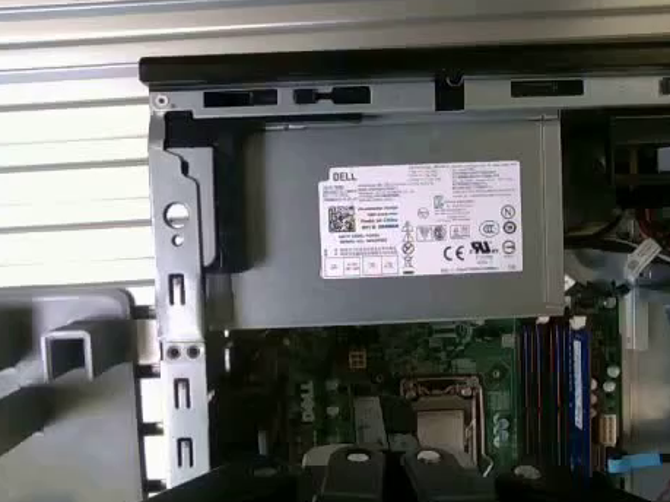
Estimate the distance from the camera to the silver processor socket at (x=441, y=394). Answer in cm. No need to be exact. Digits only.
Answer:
37
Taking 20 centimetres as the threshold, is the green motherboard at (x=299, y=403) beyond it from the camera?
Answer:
Yes
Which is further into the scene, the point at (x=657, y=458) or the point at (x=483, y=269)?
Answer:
point at (x=657, y=458)
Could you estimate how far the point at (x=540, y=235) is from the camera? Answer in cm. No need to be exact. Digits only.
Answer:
22
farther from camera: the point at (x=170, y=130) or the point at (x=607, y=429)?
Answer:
point at (x=607, y=429)
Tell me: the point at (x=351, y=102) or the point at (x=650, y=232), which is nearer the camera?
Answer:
point at (x=351, y=102)
